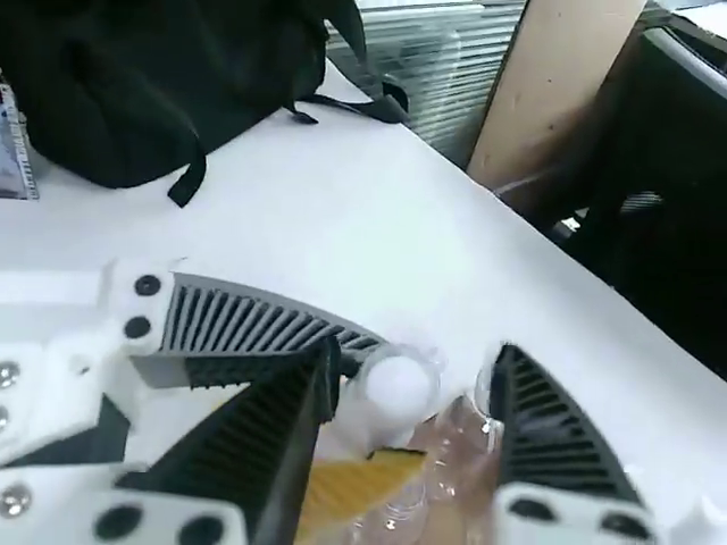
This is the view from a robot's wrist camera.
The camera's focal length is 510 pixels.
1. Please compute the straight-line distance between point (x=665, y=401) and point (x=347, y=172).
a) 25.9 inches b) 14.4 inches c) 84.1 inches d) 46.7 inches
b)
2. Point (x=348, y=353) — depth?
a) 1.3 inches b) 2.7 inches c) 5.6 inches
c)
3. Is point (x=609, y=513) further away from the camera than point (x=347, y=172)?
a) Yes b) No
b)
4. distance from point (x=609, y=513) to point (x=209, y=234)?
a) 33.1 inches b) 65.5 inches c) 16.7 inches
c)
